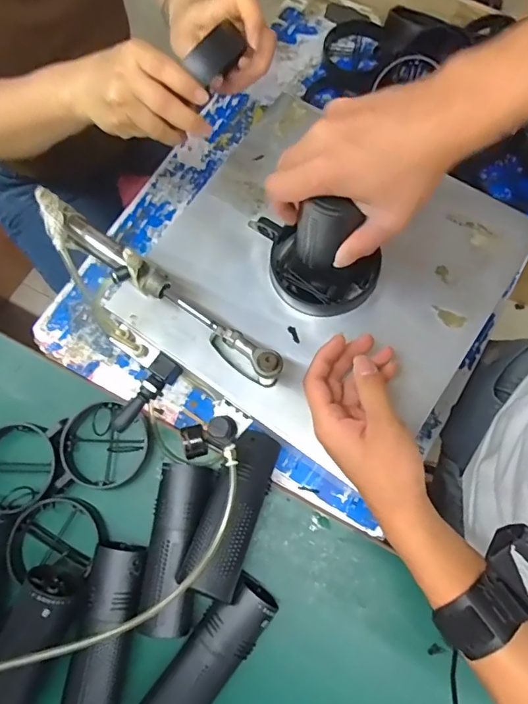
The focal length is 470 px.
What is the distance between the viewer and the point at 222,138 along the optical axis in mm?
685

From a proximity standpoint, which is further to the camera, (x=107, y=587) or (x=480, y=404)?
(x=480, y=404)

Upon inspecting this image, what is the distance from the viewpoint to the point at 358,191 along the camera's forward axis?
0.977ft

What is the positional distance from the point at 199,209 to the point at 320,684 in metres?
0.507

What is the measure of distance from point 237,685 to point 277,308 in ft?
1.315

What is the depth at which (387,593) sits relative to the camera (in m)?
0.496

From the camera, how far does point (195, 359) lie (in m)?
0.435

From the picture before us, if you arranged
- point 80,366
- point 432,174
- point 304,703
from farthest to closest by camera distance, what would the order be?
point 80,366
point 304,703
point 432,174

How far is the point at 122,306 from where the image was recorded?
0.441m

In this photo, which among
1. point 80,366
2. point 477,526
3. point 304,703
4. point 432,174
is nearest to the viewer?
point 432,174

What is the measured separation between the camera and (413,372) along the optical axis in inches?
16.57

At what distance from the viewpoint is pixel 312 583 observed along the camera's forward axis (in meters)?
0.502

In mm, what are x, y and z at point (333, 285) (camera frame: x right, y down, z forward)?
(62, -60, 418)

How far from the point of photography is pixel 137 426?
1.784 feet

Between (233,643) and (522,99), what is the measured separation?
19.04 inches

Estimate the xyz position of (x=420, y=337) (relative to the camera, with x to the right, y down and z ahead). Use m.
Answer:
(0.141, -0.013, 0.423)

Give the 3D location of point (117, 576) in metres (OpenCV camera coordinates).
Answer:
(-0.146, 0.224, 0.468)

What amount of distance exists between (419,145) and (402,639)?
0.466 meters

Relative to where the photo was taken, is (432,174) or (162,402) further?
(162,402)

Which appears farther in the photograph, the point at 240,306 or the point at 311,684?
the point at 311,684

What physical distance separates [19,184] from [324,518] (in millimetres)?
756

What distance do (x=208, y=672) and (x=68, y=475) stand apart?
0.816 ft

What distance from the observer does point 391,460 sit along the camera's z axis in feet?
1.063
